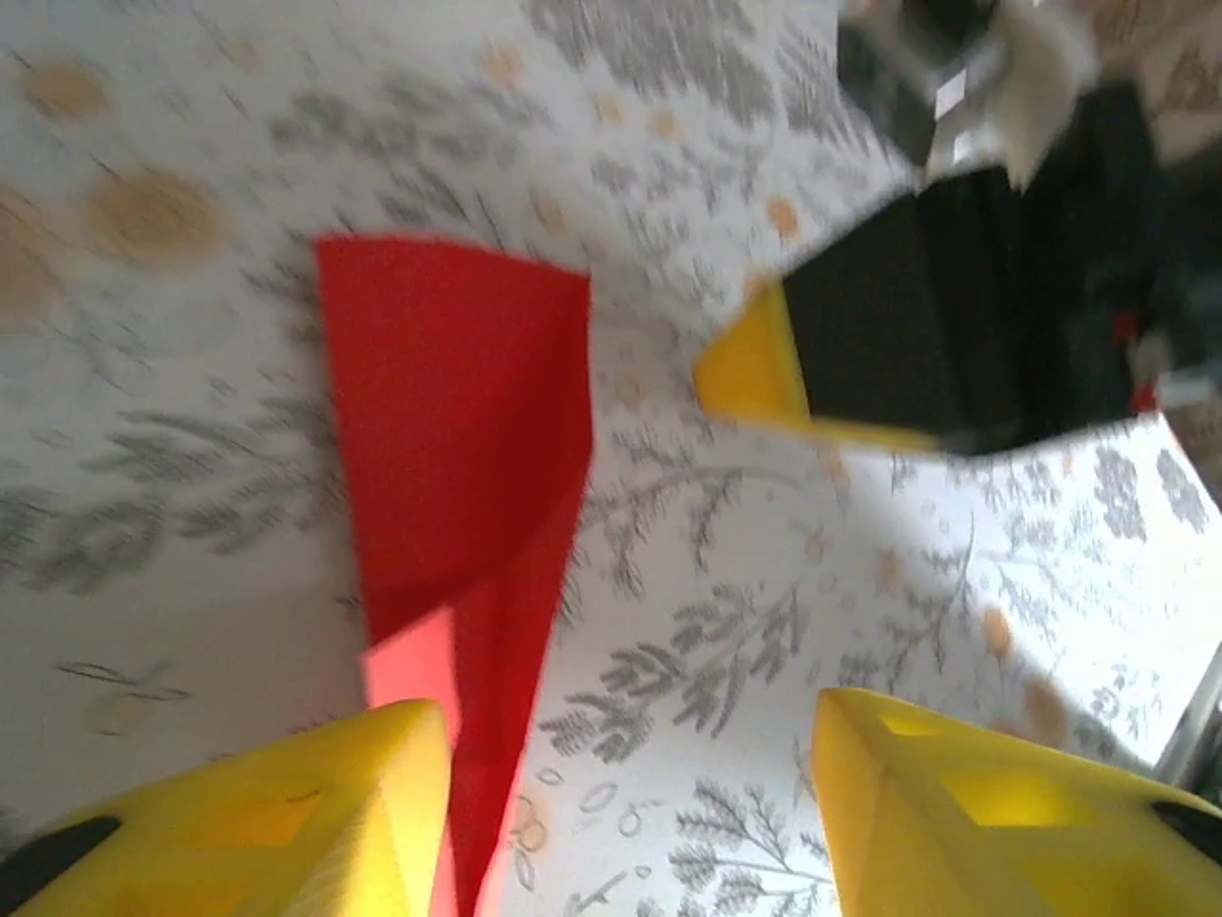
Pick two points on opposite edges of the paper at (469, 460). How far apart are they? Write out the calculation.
Physical size ≈ 15.7 cm
Opposite edges: (449, 242), (503, 820)
Size in pixels = √((503 − 449)² + (820 − 242)²) = 581 px
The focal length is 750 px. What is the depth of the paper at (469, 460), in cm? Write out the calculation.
Distance from the camera = focal length × physical size ÷ size in pixels = 750 × 15.7 ÷ 581 = 20.3 cm
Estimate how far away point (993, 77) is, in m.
0.184
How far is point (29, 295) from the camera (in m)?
0.161
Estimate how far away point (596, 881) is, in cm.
18.2
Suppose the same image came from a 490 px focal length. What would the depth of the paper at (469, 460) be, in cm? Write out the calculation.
Distance from the camera = focal length × physical size ÷ size in pixels = 490 × 15.7 ÷ 581 = 13.2 cm
